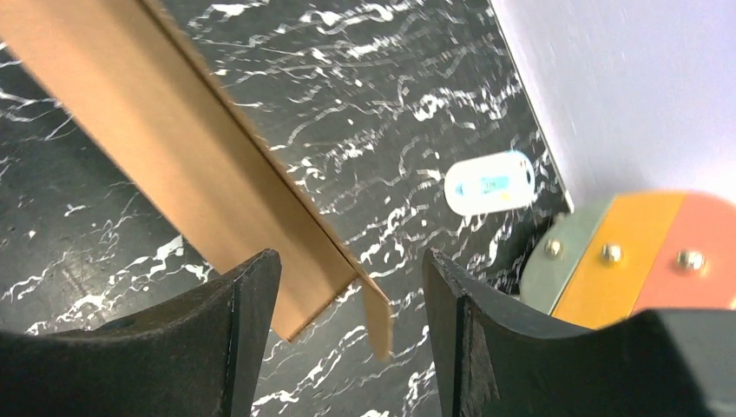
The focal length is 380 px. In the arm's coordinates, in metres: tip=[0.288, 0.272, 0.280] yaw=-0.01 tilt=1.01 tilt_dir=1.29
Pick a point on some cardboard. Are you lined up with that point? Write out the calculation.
Cardboard: pixel (108, 54)
Where the gripper would land if lowered straight down: (299, 253)
Gap right in the image ≈ -0.099 m
Gap up in the image ≈ 0.099 m
Image right, in the arm's axes = (cos(yaw), sin(yaw)) = (cos(-0.01), sin(-0.01)) = (1.000, -0.010)
Image up, in the arm's axes = (-sin(yaw), cos(yaw)) = (0.010, 1.000)
Move = gap right × image right + gap up × image up = -0.099 × (1.000, -0.010) + 0.099 × (0.010, 1.000) = (-0.098, 0.100) m
New position = tip + move = (0.288, 0.272) + (-0.098, 0.100) = (0.190, 0.372) m
Length of the move = √((-0.098)² + 0.100²) = 0.140 m
Lined up (within 0.02 m)? 0.140 ≥ 0.02, so no
